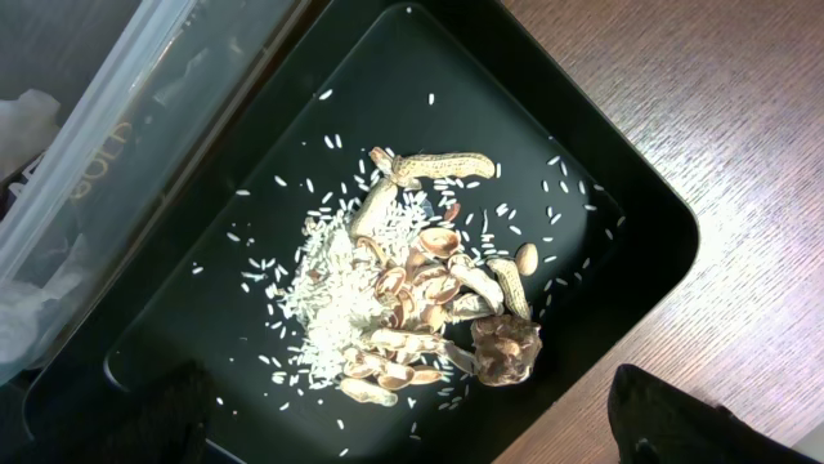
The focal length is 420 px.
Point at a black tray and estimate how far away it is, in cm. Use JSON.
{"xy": [388, 52], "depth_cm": 19.6}
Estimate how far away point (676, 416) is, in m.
0.07
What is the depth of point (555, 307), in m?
0.23
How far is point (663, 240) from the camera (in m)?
0.20
